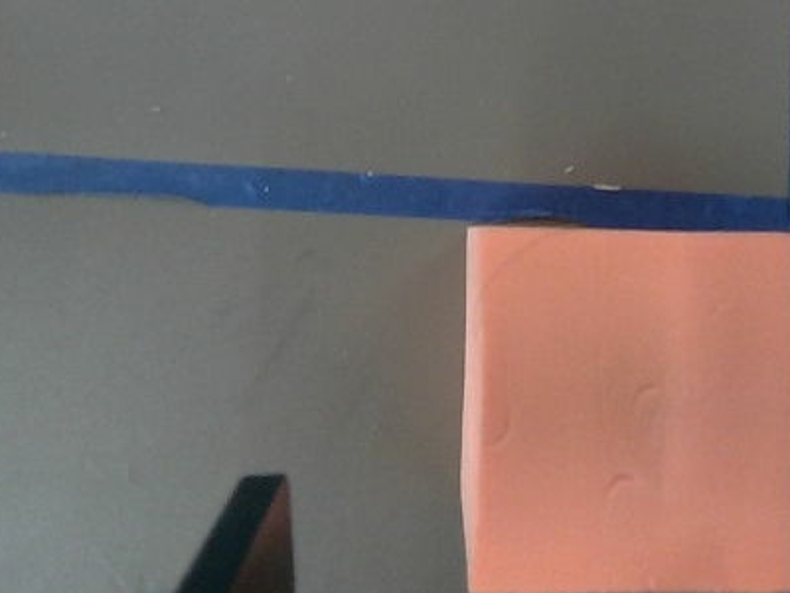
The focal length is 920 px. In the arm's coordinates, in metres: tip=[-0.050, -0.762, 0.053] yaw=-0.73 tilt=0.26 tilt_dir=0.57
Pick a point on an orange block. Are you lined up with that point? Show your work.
Orange block: at (631, 439)
Where the gripper would land: (564, 492)
Error right in the image ≈ 0.012 m
Error up in the image ≈ 0.009 m
Image right, in the arm's axes = (cos(yaw), sin(yaw)) = (cos(-0.73), sin(-0.73)) = (0.745, -0.667)
Image up, in the arm's axes = (-sin(yaw), cos(yaw)) = (0.667, 0.745)
Move = error right · image right + error up · image up = 0.012 · (0.745, -0.667) + 0.009 · (0.667, 0.745) = (0.015, -0.001) m
Goal = tip + move = (-0.050, -0.762) + (0.015, -0.001) = (-0.035, -0.763) m
Length of the move = √(0.015² + (-0.001)²) = 0.015 m
Lined up (within 0.02 m)? 0.015 < 0.02, so yes
